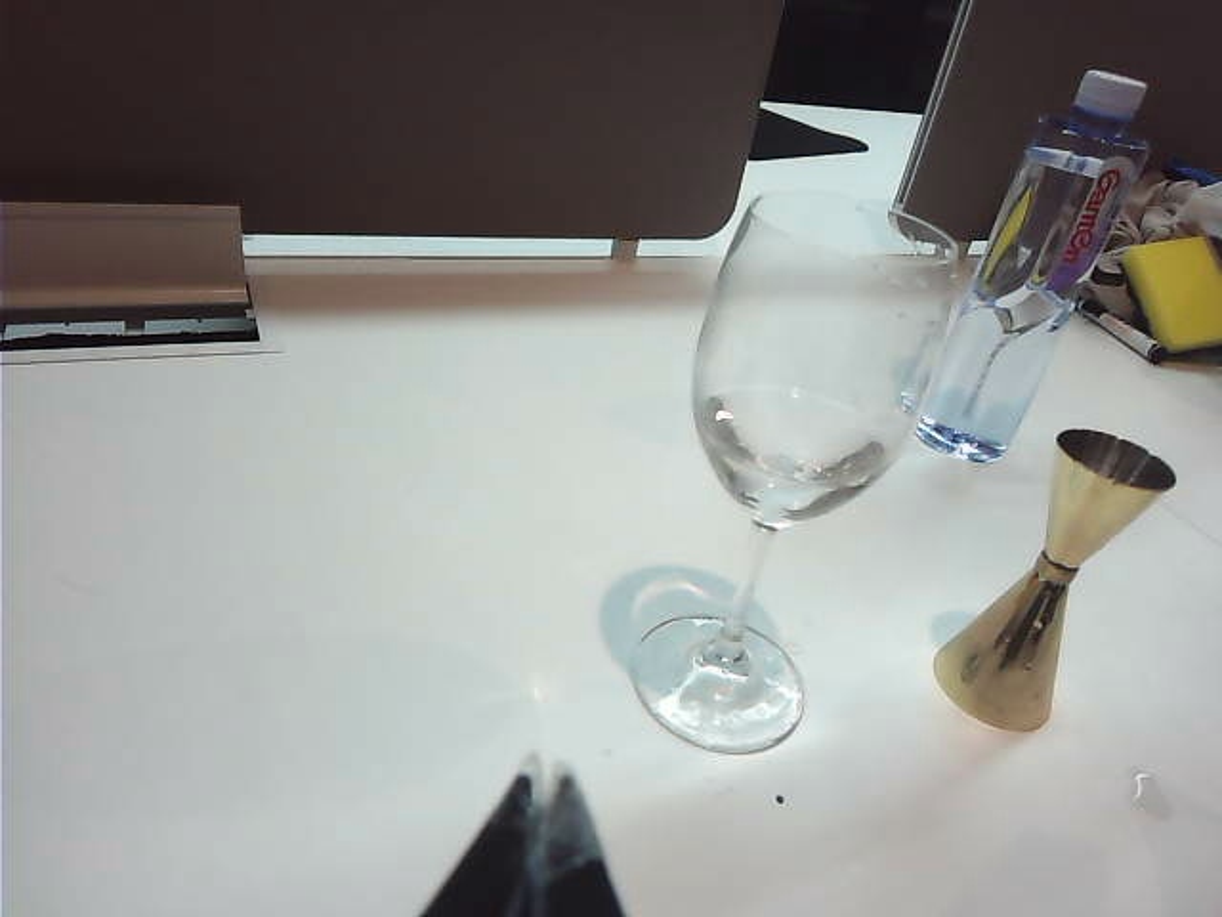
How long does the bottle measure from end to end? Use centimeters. Around 23.2 cm long.
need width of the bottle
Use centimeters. Somewhere near 5.3 cm.
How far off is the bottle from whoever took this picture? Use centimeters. Looks like 47.0 cm.
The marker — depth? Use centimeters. That's 78.7 cm.
